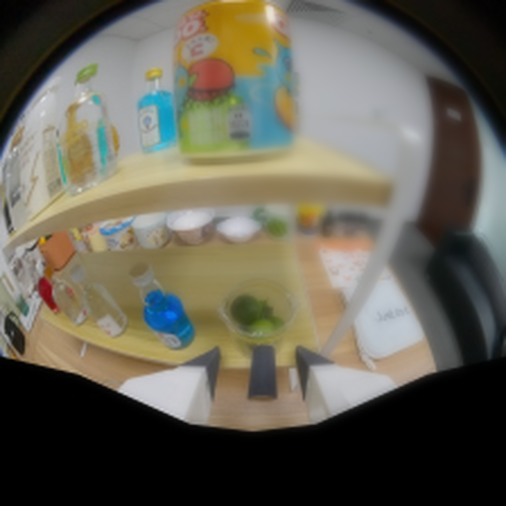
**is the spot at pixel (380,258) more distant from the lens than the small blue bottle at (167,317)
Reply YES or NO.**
NO

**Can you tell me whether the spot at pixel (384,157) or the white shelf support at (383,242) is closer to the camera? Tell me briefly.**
The white shelf support at (383,242) is the nearer one.

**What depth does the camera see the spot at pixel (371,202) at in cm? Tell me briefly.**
About 6.3 centimetres.

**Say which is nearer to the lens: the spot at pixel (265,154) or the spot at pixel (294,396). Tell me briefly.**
The spot at pixel (265,154), it seems.

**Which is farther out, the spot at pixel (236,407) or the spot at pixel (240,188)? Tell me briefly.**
Farther: the spot at pixel (236,407)

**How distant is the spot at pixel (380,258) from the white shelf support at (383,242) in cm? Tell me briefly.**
My estimate is 0.9 centimetres.

